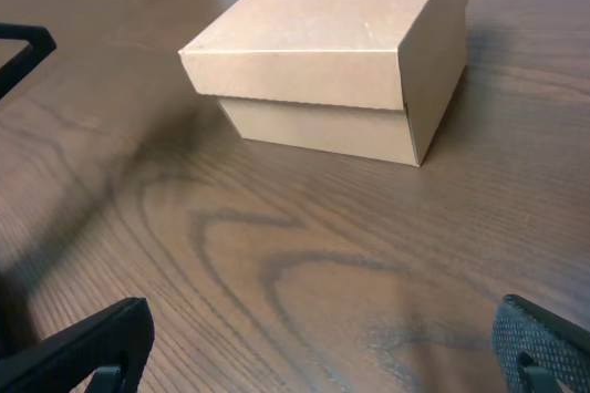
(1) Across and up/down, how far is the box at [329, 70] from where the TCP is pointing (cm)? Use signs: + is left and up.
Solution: [-0.5, 4.7]
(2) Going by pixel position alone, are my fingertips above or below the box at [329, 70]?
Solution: below
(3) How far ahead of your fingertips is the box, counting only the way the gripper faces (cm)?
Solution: 17.0
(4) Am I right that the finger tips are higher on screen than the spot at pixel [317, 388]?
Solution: yes
